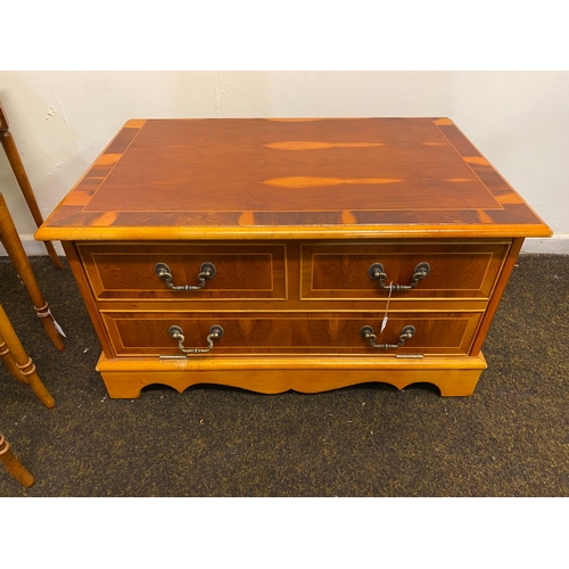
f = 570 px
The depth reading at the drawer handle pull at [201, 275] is 1.04 meters.
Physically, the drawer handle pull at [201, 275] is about 0.10 meters in length.
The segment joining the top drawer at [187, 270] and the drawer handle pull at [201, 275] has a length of 0.03 meters.
